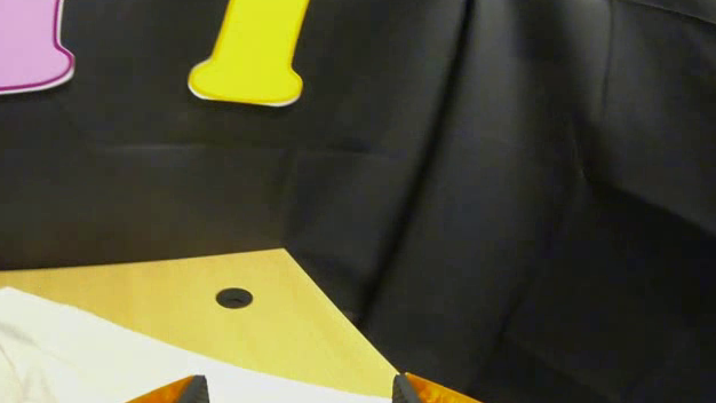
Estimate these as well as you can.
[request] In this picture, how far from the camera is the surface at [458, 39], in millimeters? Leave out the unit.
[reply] 687
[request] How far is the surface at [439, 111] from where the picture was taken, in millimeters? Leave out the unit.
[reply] 719
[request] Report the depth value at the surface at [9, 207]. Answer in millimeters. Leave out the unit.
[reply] 350
